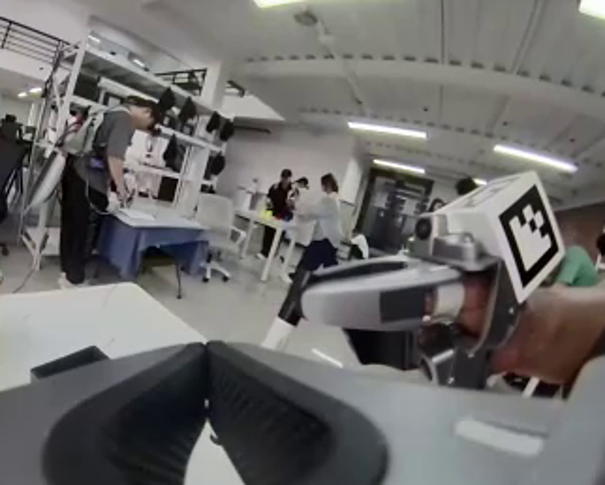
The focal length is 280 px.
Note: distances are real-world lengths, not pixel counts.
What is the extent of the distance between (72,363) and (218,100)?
13.240ft

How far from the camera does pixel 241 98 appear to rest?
493.1 centimetres

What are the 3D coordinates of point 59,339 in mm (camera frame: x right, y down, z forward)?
(-403, 190, 363)

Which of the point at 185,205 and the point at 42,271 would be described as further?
the point at 185,205

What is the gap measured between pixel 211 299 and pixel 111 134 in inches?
68.41

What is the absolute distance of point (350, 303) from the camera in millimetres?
190

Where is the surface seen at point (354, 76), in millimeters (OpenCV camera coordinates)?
(753, -2008, 3323)

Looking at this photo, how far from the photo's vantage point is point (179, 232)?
193.7 centimetres

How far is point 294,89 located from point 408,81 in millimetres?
1879

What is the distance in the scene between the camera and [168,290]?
2356mm

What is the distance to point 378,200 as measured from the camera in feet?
19.560

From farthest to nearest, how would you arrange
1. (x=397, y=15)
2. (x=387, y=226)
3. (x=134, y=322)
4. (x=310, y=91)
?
(x=387, y=226) → (x=310, y=91) → (x=397, y=15) → (x=134, y=322)

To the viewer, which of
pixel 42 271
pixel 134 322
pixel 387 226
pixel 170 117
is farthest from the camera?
pixel 387 226

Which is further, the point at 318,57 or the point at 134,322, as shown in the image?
the point at 318,57

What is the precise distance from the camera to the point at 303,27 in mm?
2632

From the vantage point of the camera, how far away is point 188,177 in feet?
11.499

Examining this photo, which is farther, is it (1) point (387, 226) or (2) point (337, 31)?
(1) point (387, 226)

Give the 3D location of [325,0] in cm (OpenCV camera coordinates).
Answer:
(38.5, -213.2, 214.3)

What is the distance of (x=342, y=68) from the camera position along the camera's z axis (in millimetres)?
3085

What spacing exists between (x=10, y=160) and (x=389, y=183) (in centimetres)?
608.4

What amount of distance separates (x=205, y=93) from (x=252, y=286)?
8.830 feet

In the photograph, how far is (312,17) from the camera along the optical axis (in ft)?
6.330

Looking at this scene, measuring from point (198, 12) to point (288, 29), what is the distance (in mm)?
1047
